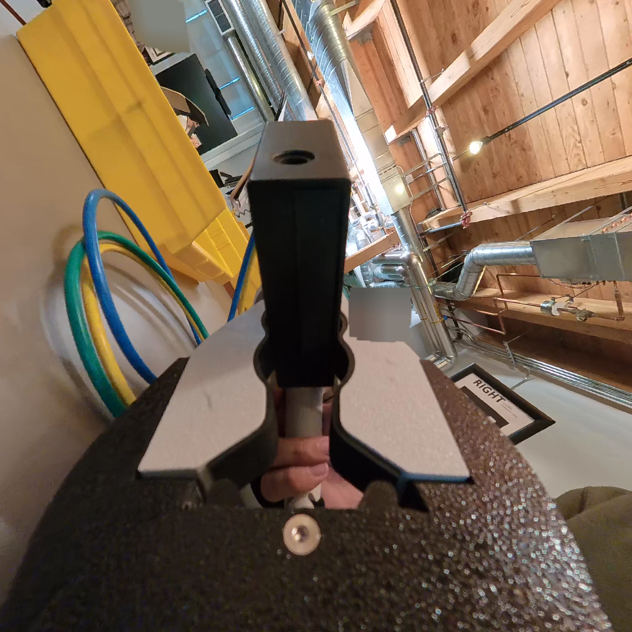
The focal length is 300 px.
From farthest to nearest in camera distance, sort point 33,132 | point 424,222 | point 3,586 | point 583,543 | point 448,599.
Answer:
point 424,222
point 583,543
point 33,132
point 3,586
point 448,599

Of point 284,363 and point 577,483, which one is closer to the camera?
point 284,363

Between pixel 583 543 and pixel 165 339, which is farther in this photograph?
pixel 583 543

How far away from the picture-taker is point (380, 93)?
13.393 ft

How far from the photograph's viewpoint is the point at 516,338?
3860 mm

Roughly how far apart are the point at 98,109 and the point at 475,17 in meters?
3.659

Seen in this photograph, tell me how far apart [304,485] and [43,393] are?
5.37 inches

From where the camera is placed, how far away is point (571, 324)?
2.895 m

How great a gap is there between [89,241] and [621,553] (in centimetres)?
45.7

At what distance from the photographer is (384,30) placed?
12.022 feet

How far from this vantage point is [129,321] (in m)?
0.207

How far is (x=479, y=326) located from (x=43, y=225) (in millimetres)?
4412

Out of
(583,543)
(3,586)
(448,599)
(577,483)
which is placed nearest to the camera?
(448,599)

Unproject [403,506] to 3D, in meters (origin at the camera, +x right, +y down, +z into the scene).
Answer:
(0.019, 0.042, 0.065)

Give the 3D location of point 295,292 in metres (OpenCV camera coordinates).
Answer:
(-0.007, -0.007, 0.093)

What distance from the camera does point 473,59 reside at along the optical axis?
2.476 m

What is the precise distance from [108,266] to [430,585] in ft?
0.863

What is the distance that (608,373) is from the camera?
2.891m

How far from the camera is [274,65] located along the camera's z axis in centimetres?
518.9

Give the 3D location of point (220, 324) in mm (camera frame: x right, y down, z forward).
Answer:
(-152, 16, 463)

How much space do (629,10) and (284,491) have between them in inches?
125.11

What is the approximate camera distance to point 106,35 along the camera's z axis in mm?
307

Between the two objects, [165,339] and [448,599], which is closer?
[448,599]
